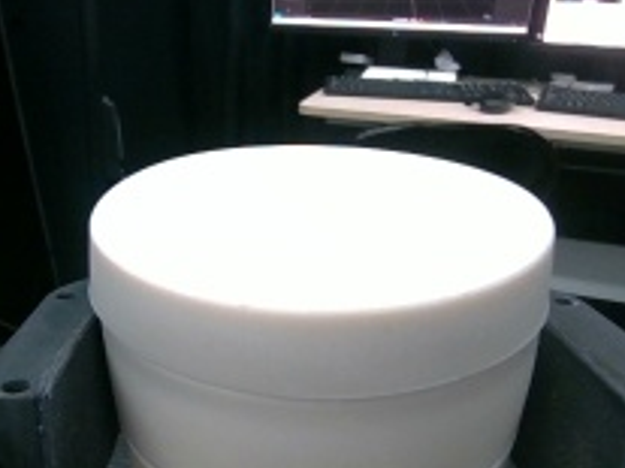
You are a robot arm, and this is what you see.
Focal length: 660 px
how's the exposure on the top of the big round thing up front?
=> it's overexposed, so the top looks like plain bright white with no detail.
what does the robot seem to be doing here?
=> gripping a round white container
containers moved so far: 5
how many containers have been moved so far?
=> 5 containers
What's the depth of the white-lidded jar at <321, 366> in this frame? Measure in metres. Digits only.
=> 0.06
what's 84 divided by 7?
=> 12
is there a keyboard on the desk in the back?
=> yes, there's a dark keyboard on the desk.
